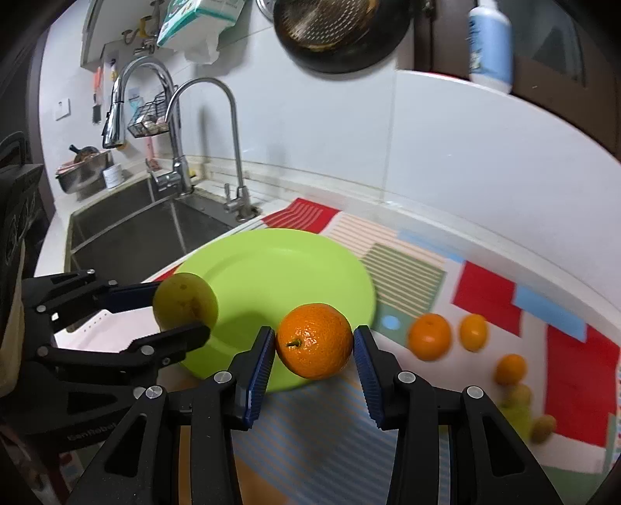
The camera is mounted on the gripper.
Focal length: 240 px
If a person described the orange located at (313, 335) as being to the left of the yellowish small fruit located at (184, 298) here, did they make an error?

yes

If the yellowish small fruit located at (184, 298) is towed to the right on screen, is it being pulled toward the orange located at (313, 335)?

yes

